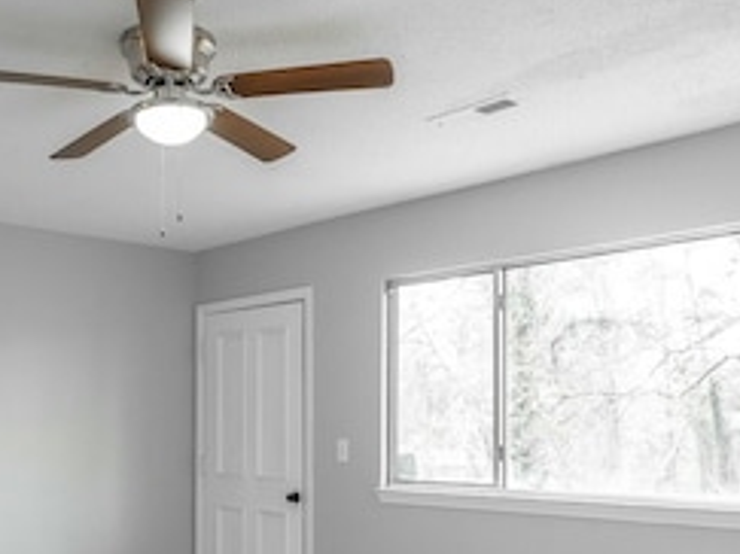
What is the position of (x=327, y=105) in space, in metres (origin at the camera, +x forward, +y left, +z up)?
(3.34, 0.17, 0.60)

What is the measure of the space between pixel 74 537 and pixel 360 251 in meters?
2.43

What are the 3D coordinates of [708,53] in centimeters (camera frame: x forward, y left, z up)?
(311, -105, 68)

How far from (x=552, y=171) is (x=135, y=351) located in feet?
9.25

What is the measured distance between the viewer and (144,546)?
5403 millimetres

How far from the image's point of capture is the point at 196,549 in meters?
5.66

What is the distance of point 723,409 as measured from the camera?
375 centimetres

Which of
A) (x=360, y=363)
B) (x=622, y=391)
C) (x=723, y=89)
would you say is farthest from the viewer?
(x=360, y=363)

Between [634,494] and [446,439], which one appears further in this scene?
[446,439]

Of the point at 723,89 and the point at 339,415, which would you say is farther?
the point at 339,415

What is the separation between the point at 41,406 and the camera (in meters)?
5.04

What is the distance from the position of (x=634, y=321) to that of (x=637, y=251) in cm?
30

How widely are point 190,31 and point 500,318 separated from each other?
2591 millimetres

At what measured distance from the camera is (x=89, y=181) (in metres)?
4.24

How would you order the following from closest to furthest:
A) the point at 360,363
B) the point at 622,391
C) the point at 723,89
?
the point at 723,89, the point at 622,391, the point at 360,363

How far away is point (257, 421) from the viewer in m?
5.45

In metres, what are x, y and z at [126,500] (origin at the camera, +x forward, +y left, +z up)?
(5.37, 1.56, -1.43)

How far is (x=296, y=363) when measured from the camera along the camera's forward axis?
208 inches

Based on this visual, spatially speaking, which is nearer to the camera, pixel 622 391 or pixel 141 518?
pixel 622 391

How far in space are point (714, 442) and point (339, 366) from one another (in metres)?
2.06

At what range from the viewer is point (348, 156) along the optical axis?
4002 millimetres

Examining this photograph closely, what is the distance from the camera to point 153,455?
5573mm

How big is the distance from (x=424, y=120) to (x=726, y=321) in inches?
58.4
